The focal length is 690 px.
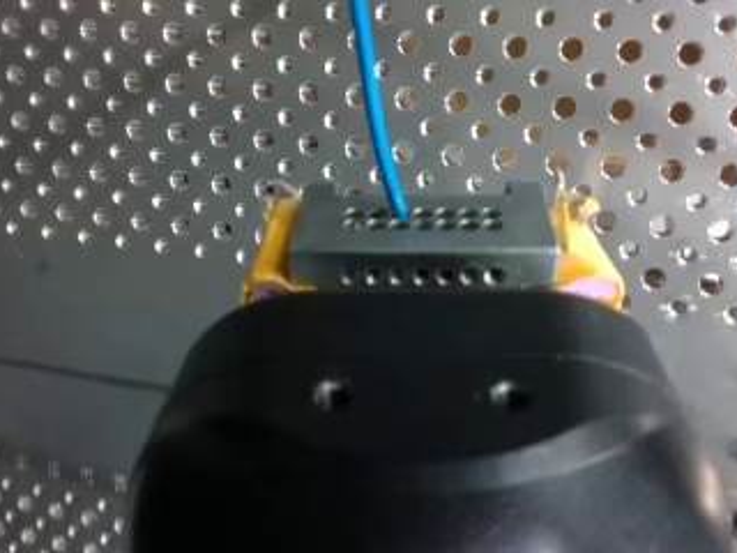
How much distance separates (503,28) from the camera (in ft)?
0.82

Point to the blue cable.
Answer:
[376, 104]

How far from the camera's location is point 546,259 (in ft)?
0.34

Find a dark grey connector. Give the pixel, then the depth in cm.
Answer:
(420, 236), 10.7 cm

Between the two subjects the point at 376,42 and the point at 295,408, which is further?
the point at 376,42

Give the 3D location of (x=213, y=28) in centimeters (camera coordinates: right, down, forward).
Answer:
(-6.2, -10.0, 28.3)

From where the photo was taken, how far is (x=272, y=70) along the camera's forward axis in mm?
280

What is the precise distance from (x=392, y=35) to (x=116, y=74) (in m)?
0.12

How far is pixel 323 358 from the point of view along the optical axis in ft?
0.25

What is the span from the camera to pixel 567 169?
0.26 metres

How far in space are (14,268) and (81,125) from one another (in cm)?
8.3

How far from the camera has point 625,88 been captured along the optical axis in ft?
0.80

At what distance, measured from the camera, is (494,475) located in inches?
2.42

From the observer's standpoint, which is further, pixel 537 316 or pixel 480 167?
pixel 480 167

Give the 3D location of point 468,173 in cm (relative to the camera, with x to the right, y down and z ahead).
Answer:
(3.9, -4.0, 26.8)

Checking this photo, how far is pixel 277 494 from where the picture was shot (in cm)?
6.4

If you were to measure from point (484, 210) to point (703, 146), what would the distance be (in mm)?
169

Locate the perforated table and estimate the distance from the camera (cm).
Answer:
(719, 139), 23.9 cm

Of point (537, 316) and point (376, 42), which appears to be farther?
point (376, 42)
